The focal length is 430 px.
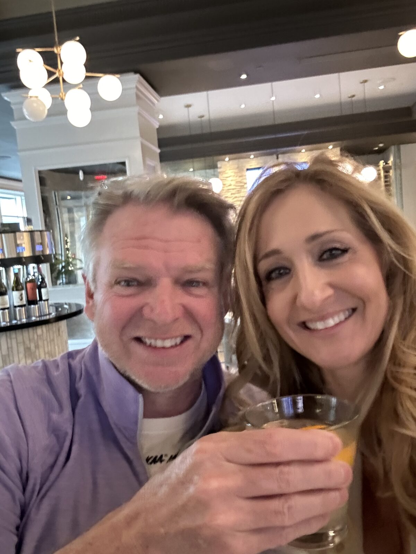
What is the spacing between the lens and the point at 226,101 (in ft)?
20.8

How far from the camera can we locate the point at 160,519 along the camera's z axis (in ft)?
2.12

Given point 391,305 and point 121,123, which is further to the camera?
point 121,123

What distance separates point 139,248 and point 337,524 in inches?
28.9

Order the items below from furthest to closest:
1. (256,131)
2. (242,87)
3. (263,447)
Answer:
(256,131), (242,87), (263,447)

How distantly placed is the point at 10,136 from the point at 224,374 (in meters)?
6.24

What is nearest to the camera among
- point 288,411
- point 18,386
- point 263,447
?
point 263,447

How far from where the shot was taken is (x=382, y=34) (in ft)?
12.3

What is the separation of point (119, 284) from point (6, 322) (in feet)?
6.92

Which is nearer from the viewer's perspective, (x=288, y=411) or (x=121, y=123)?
(x=288, y=411)

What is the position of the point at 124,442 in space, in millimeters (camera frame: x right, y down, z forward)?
(-201, 398, 1031)

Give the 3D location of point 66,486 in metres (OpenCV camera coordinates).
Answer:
(-0.31, 0.47, 0.96)

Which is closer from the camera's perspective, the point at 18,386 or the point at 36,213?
the point at 18,386

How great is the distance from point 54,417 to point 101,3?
12.2 ft

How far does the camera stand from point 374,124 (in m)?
7.00

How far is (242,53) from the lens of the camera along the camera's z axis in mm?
3889

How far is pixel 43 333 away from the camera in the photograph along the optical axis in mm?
3012

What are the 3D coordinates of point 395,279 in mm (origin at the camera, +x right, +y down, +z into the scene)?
(493, 6, 1129)

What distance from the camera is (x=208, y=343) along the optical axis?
112 cm

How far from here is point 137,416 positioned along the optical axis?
105 centimetres

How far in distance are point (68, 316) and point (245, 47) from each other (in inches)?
109

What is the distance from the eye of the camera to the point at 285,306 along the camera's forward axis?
3.47 feet

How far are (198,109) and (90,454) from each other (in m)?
6.41
